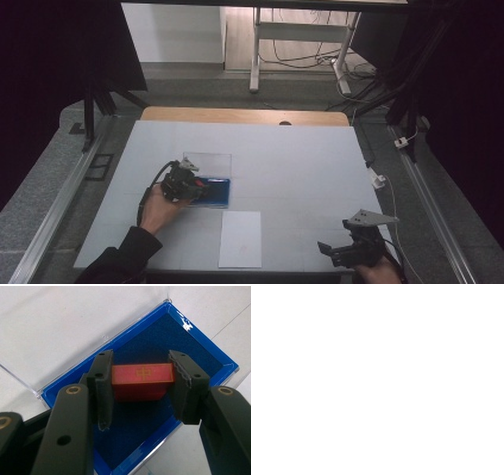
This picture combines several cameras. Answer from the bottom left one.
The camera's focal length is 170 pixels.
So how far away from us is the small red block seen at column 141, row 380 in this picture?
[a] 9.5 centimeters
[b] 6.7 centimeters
[a]
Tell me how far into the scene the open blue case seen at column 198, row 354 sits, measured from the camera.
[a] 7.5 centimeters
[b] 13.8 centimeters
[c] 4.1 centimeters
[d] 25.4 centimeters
[b]
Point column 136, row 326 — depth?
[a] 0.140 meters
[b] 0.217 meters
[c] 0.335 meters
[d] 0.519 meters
[a]
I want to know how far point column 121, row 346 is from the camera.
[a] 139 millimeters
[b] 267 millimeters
[a]
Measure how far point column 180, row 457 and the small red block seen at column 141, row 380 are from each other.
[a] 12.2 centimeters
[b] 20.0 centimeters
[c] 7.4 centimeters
[c]
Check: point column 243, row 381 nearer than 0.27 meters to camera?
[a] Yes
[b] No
[a]
